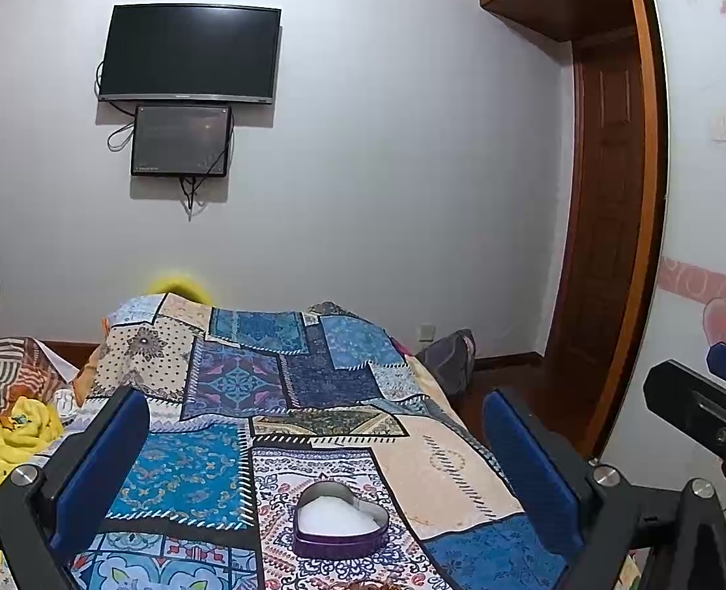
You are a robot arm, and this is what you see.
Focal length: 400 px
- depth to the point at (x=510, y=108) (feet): 6
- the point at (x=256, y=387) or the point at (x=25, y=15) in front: point at (x=256, y=387)
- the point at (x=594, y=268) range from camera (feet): 6
